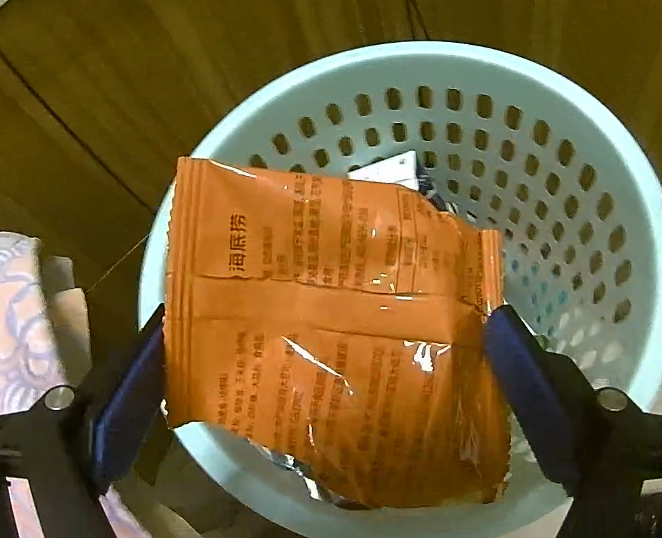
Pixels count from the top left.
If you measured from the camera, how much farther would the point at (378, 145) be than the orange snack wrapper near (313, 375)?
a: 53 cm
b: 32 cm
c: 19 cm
c
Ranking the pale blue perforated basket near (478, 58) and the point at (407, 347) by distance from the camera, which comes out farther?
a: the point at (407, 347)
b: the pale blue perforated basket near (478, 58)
b
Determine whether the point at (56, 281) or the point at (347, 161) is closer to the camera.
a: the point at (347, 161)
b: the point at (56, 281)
b
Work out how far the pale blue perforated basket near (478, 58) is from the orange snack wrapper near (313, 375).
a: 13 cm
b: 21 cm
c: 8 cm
b
